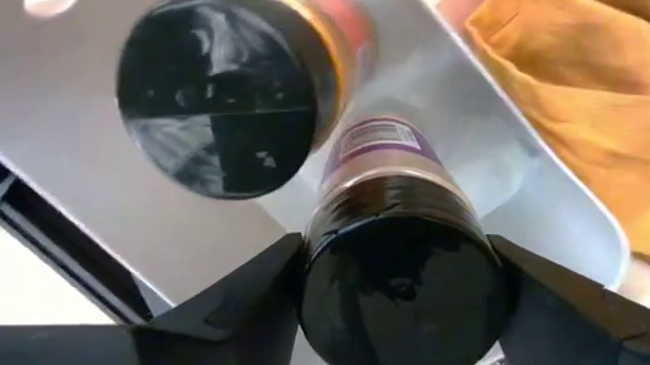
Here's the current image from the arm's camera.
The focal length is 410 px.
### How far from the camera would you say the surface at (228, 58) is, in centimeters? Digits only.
8.4

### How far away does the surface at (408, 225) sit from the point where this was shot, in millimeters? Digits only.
78

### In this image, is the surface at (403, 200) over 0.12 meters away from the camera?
Nope

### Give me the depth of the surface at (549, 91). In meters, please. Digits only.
0.131

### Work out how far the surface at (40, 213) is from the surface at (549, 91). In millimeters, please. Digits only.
258

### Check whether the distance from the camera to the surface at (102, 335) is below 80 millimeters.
Yep

